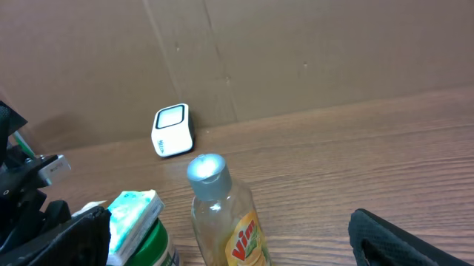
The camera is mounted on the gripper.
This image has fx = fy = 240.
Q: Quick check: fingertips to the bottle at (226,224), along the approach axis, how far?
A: approx. 2.6 in
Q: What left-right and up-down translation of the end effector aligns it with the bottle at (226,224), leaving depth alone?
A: left 0.3 in and down 2.8 in
